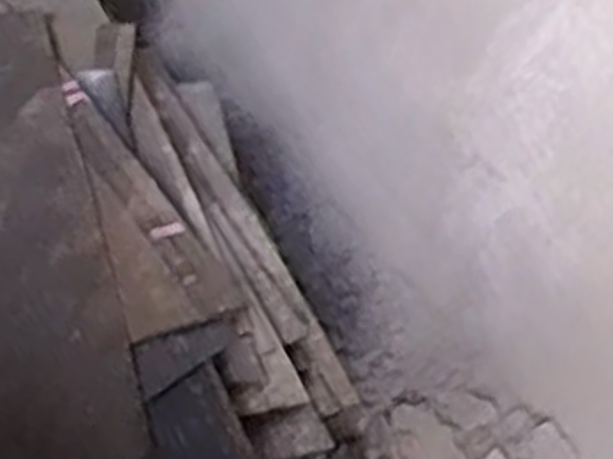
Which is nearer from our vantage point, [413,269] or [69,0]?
[69,0]

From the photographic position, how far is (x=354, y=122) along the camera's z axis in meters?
1.24

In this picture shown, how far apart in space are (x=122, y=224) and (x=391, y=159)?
52.5cm

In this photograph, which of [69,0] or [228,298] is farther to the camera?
[69,0]

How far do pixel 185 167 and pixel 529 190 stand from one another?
0.30m

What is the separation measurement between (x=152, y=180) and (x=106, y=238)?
0.08 meters

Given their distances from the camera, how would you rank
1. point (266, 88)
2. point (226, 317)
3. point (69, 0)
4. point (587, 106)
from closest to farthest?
point (226, 317) → point (587, 106) → point (69, 0) → point (266, 88)

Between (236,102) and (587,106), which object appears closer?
(587,106)

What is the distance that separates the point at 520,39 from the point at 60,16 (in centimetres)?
36.8

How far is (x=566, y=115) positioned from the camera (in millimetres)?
885

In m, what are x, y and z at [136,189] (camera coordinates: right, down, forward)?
(-0.109, -0.026, 0.726)

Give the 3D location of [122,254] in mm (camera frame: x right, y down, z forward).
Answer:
(-111, 15, 680)

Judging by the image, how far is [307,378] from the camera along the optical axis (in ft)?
2.29

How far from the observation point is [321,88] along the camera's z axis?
4.213 feet

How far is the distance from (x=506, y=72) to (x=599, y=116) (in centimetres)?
11.2

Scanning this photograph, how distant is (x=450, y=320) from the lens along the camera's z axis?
3.727 ft

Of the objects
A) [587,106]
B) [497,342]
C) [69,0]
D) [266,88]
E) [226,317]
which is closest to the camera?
[226,317]

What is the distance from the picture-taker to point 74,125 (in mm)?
773

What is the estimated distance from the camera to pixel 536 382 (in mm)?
1060

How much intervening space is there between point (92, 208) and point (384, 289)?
1.755ft

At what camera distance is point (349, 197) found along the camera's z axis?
49.70 inches

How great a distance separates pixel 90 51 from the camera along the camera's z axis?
0.88 metres

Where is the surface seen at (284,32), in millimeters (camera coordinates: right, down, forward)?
(-26, -226, 1328)
